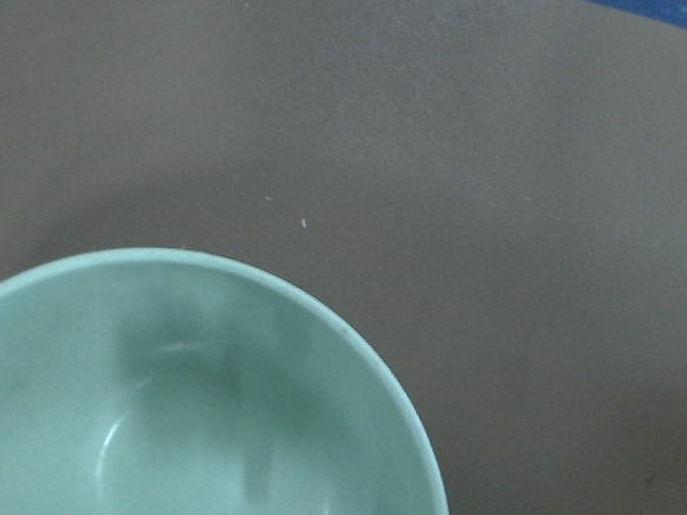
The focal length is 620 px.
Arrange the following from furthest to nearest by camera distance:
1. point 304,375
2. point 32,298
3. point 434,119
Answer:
1. point 434,119
2. point 304,375
3. point 32,298

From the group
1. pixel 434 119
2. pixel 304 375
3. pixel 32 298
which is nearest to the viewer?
pixel 32 298

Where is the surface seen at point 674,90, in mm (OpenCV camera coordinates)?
(108, -55, 200)

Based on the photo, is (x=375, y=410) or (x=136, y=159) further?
(x=136, y=159)

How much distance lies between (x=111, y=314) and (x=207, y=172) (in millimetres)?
55

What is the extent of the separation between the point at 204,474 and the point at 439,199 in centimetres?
11.1

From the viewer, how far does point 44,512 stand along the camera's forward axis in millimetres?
172

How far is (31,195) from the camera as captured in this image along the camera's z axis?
19.1cm

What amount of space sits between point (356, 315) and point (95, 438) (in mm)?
85

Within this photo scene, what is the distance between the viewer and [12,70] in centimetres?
19.2

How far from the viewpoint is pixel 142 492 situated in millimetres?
185

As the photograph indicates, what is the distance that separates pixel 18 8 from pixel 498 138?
0.158 meters

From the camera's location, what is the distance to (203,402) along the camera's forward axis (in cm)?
18.8

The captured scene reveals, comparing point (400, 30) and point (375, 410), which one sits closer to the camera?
point (375, 410)

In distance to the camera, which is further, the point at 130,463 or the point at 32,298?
the point at 130,463

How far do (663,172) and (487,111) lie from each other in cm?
6.0

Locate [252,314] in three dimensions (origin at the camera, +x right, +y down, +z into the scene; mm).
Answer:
(-24, 15, 164)

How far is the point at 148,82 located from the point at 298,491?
13.4cm

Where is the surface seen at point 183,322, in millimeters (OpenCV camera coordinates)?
(-45, 18, 173)

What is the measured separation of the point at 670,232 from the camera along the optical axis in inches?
7.82

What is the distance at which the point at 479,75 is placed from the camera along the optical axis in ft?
0.649

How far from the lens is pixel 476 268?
196mm

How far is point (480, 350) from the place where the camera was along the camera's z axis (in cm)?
19.5
